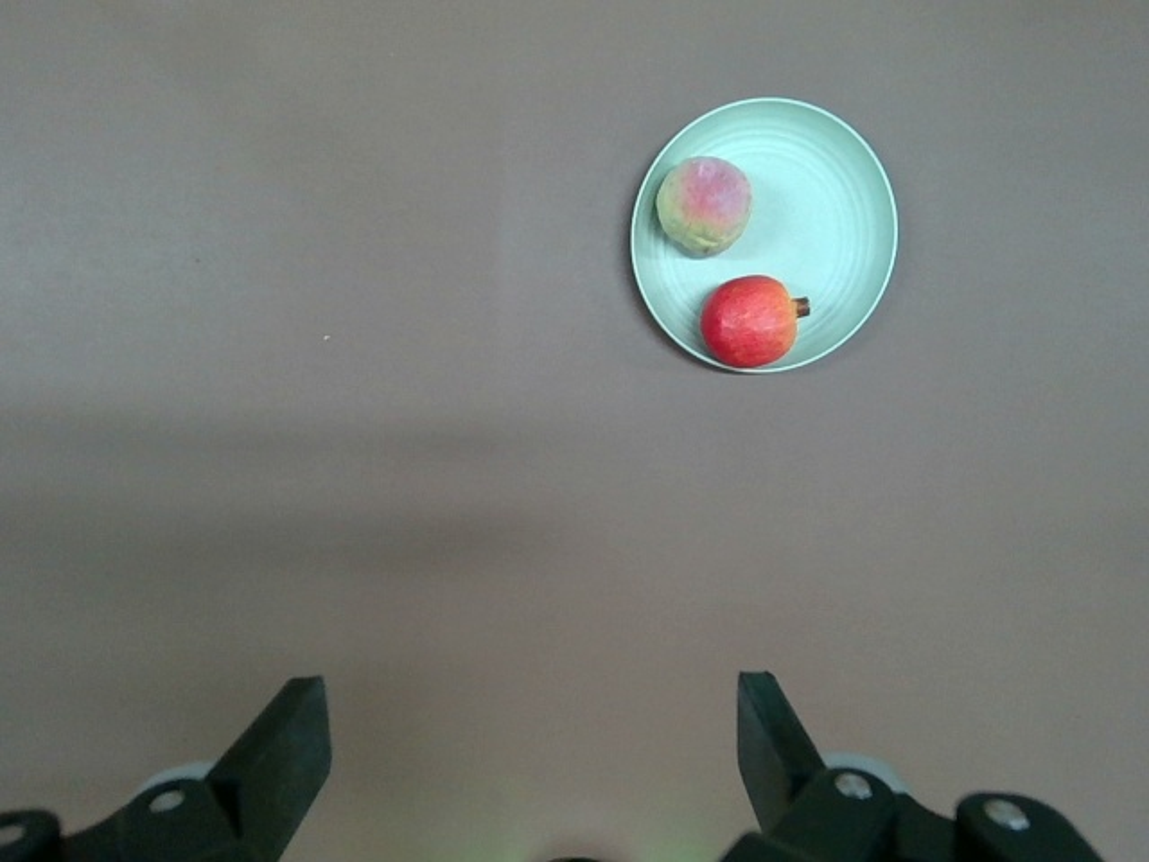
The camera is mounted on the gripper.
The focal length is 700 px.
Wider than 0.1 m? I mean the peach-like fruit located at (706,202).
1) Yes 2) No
2
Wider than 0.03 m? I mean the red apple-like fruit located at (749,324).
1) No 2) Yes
2
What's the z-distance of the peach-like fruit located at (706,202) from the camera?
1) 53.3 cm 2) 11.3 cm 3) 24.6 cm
1
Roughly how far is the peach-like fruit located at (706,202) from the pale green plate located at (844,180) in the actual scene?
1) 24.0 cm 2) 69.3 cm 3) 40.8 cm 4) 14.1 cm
4
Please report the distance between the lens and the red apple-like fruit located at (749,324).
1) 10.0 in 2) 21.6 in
2
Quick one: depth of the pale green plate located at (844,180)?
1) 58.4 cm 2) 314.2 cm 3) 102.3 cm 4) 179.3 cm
1
